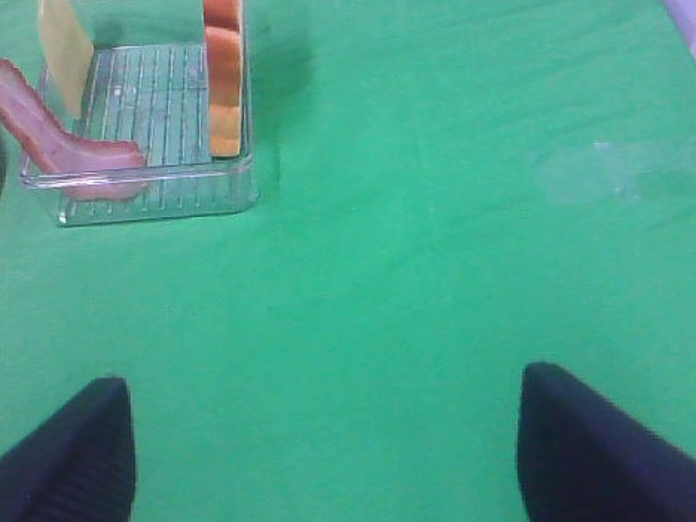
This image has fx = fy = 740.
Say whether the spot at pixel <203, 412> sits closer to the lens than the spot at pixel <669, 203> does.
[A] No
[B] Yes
[B] Yes

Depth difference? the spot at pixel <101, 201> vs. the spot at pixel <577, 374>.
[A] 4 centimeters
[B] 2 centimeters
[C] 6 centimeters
[C] 6 centimeters

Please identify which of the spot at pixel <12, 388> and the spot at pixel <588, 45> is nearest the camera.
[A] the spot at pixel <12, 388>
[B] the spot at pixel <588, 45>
[A] the spot at pixel <12, 388>

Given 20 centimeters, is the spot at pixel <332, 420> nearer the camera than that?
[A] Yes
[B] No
[B] No

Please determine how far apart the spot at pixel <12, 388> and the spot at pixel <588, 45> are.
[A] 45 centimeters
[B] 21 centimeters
[A] 45 centimeters

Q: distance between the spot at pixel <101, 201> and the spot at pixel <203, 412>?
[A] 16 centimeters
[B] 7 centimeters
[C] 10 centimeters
[A] 16 centimeters

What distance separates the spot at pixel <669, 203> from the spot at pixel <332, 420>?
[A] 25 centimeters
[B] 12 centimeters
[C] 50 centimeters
[A] 25 centimeters

